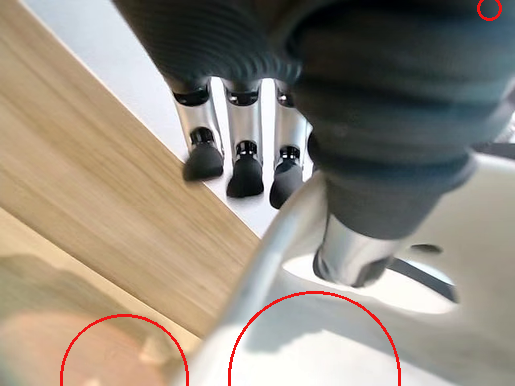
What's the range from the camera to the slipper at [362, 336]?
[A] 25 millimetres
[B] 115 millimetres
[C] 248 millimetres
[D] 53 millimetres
[B]
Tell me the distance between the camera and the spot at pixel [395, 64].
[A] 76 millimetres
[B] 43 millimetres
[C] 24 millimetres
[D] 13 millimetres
[B]
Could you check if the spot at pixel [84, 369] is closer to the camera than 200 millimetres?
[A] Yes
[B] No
[A]
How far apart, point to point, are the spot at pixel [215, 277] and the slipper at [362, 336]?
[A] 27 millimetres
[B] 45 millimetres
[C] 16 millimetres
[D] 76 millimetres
[D]
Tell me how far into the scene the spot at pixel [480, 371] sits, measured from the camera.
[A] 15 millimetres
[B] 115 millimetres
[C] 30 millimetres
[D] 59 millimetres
[B]
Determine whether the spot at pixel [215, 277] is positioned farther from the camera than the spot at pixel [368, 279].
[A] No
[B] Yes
[B]
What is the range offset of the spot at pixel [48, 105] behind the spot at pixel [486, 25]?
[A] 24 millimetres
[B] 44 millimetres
[B]
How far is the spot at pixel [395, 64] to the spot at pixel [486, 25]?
13 millimetres
